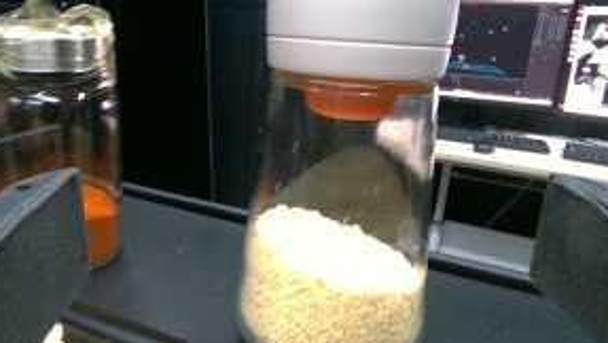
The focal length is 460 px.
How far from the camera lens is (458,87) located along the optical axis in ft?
5.293

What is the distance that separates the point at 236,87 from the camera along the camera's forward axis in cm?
154.6

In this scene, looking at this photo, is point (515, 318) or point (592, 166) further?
point (592, 166)

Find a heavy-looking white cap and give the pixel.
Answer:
(365, 3)

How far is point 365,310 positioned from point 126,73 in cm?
134.9

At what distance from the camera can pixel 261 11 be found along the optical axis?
144.4 centimetres

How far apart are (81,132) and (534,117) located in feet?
5.414

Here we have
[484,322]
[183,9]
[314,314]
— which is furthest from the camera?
[183,9]

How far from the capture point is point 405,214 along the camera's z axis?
150 mm

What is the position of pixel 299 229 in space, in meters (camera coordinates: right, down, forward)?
(-0.002, 0.018, 0.147)

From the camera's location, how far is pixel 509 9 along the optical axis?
4.970 feet

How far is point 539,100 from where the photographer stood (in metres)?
1.535

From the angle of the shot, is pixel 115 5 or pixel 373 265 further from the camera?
pixel 115 5

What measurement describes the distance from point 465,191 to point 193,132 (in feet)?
2.883

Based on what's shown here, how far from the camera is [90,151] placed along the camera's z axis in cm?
19.4

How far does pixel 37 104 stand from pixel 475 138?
56.53 inches

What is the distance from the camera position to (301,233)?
0.482ft

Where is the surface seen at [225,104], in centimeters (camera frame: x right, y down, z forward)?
(-27.4, -23.2, 157.5)
